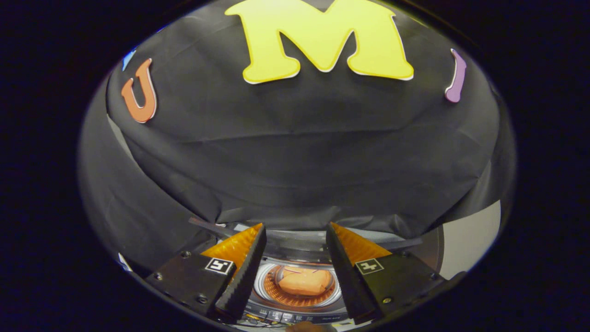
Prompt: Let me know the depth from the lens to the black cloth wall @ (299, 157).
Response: 448 mm

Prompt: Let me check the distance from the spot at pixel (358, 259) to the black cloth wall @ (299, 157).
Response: 390 mm

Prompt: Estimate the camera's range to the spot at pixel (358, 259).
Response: 77 mm

